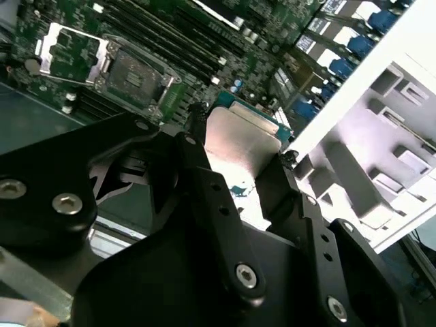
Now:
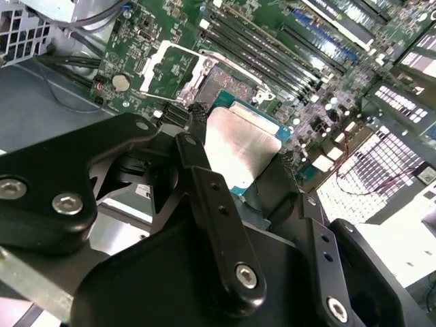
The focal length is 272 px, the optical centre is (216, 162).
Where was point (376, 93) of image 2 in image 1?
[275, 75]
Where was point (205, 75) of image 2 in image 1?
[112, 59]
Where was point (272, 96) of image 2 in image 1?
[180, 79]
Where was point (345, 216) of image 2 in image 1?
hidden
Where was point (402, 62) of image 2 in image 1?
[298, 46]
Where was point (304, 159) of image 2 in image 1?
hidden
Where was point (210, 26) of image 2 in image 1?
[109, 11]
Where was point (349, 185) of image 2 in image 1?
hidden
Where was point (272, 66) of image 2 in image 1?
[174, 50]
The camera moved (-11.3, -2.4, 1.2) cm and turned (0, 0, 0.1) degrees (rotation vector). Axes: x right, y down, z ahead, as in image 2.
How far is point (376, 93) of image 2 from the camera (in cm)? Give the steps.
Match in image 1: (275, 75)
Lens distortion: small
With the camera's turn undone = (275, 75) rotated by (0, 0, -0.1) degrees = (275, 75)
Disparity in x = 275 - 376 = -101 px
Pixels from centre = 275 - 216 = 59 px
Depth = (focal length × move right - pixels from centre × move ahead) / disparity = (272 × (-11.3) - 59 × 1.2) / (-101) = (-3073.6 - 70.8) / (-101) = -3144.4 / (-101) = 31.1 cm
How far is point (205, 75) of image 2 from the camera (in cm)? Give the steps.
Match in image 1: (112, 59)
Lens distortion: small
With the camera's turn undone = (112, 59) rotated by (0, 0, -0.1) degrees = (112, 59)
Disparity in x = 112 - 205 = -93 px
Pixels from centre = 112 - 216 = -104 px
Depth = (focal length × move right - pixels from centre × move ahead) / disparity = (272 × (-11.3) - (-104) × 1.2) / (-93) = (-3073.6 - (-124.8)) / (-93) = -2948.8 / (-93) = 31.7 cm
